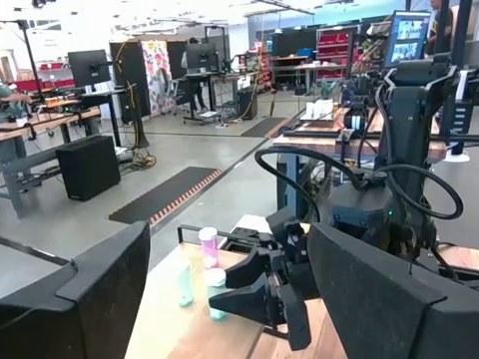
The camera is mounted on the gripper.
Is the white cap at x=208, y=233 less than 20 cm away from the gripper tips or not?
No.
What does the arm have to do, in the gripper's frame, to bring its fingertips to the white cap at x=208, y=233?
0.9 cm to the left, 18.1 cm down and 33.0 cm forward.
